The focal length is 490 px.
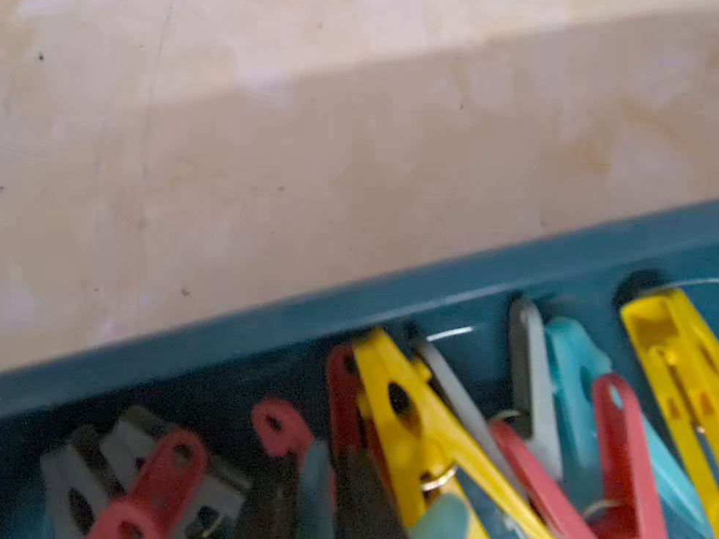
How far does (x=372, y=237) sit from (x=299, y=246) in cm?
2.0

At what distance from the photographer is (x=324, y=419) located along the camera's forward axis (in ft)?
0.435

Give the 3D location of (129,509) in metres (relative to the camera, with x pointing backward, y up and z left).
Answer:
(-0.089, -0.039, 0.041)

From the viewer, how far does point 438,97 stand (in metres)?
0.140

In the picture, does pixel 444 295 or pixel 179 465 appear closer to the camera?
pixel 444 295

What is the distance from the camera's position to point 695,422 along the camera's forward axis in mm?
130

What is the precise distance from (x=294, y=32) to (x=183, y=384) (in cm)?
9.5

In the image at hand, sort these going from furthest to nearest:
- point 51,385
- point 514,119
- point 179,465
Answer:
point 514,119
point 179,465
point 51,385

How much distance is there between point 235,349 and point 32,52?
4.62 inches

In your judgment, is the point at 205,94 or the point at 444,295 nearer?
the point at 444,295

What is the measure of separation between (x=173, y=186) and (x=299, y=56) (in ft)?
0.165

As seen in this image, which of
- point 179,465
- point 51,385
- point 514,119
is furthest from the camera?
point 514,119

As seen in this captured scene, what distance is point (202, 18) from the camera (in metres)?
0.133

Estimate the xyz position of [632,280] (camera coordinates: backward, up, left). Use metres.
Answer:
(-0.140, -0.001, -0.071)

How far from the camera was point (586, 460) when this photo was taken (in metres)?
0.127

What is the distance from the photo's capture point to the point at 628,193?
146 mm

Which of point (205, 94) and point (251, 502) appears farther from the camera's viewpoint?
point (205, 94)

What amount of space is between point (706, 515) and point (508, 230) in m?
0.074

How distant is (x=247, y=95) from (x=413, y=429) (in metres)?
0.091

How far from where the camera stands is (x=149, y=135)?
131mm

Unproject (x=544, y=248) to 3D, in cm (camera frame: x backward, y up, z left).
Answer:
(-7.5, 0.3, -2.6)

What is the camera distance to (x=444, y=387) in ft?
0.400

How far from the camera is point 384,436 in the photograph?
0.112m
